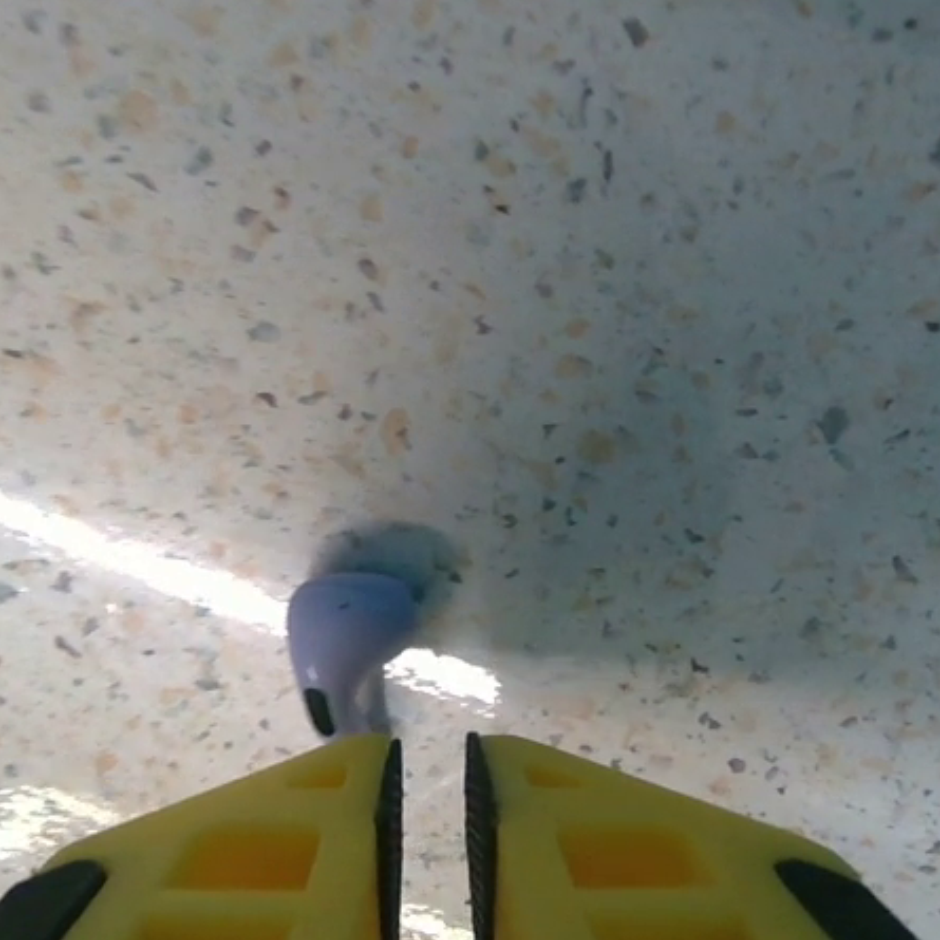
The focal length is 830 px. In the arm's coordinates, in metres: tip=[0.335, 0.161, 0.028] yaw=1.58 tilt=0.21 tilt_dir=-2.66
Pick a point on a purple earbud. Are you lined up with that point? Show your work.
Purple earbud: at (355, 638)
Going straight down, the gripper lands at: (446, 686)
Offset right in the picture ≈ -0.010 m
Offset up in the picture ≈ 0.011 m
Picture right, in the arm's axes = (cos(yaw), sin(yaw)) = (cos(1.58), sin(1.58)) = (-0.009, 1.000)
Picture up, in the arm's axes = (-sin(yaw), cos(yaw)) = (-1.000, -0.009)
Move = offset right × picture right + offset up × picture up = -0.010 × (-0.009, 1.000) + 0.011 × (-1.000, -0.009) = (-0.011, -0.010) m
Target = tip + move = (0.335, 0.161) + (-0.011, -0.010) = (0.324, 0.151) m
Distance to move = √((-0.011)² + (-0.010)²) = 0.015 m
Lined up (within 0.02 m)? 0.015 < 0.02, so yes
